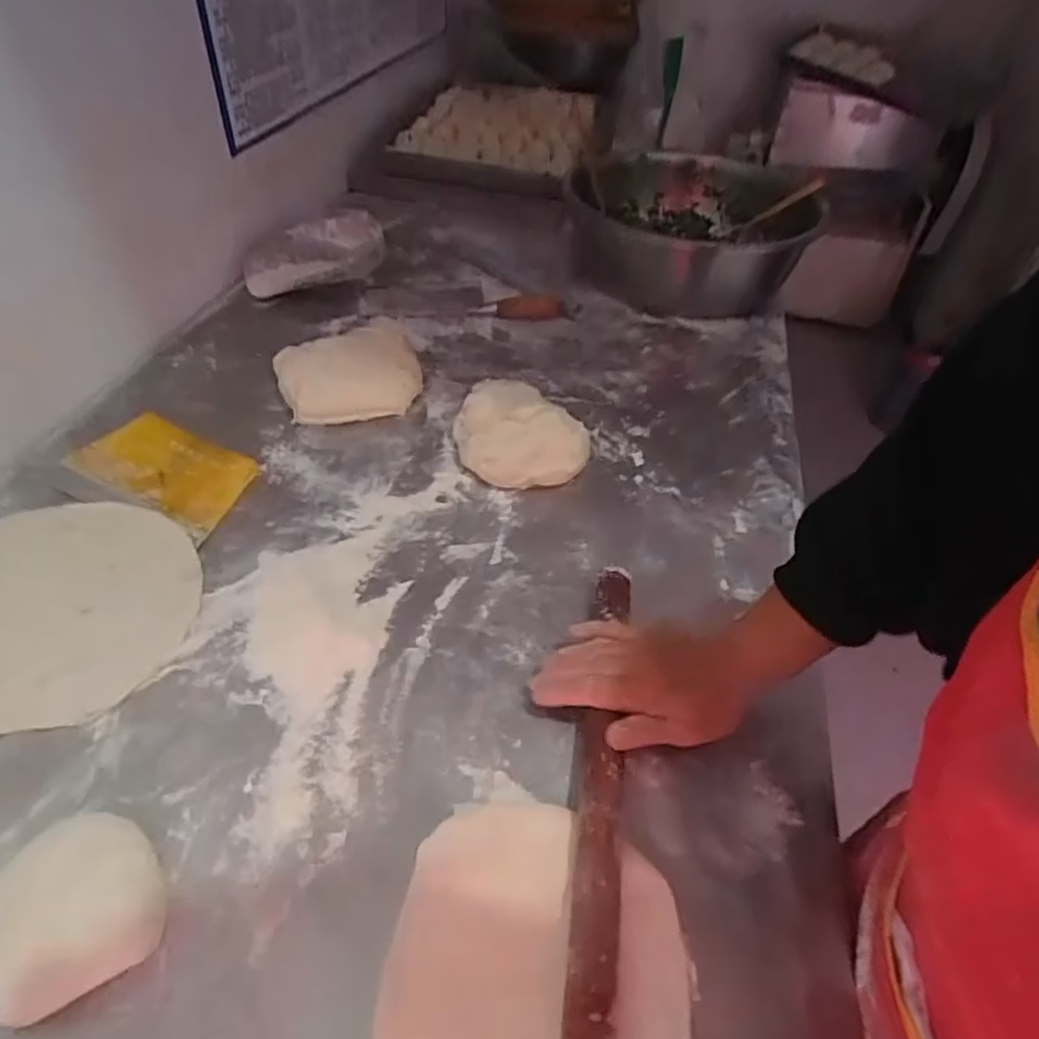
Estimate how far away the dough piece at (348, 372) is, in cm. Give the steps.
Endpoints: (283, 398), (418, 358)
True size ≈ 16.6 cm
Size in pixels = √((418 − 283)² + (398 − 358)²) = 141 px
Focal length ≈ 680 px
Distance from the camera = focal length × true size ÷ size in pixels = 680 × 16.6 ÷ 141 = 80.1 cm
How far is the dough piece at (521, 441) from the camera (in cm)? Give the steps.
Endpoints: (452, 436), (590, 436)
True size ≈ 15.1 cm
Size in pixels = 590 − 452 = 138 px
Distance from the camera = focal length × true size ÷ size in pixels = 680 × 15.1 ÷ 138 = 74.4 cm
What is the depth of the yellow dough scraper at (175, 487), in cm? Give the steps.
Endpoints: (93, 441), (224, 518)
True size ≈ 15.3 cm
Size in pixels = √((224 − 93)² + (518 − 441)²) = 152 px
Distance from the camera = focal length × true size ÷ size in pixels = 680 × 15.3 ÷ 152 = 68.4 cm
